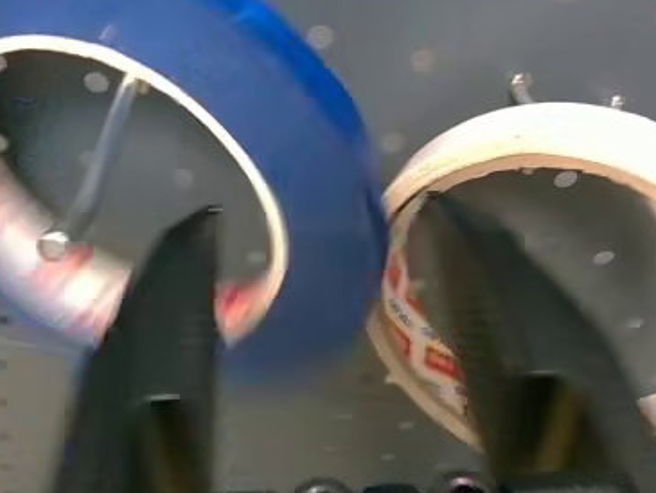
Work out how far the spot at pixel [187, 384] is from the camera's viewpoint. 0.087m.
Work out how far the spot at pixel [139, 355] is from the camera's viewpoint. 0.092m.
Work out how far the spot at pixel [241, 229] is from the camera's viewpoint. 0.170m.
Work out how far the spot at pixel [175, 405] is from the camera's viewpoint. 0.087m.
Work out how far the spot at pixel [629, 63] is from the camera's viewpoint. 0.152m.
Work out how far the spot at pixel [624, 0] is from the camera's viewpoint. 0.142m.
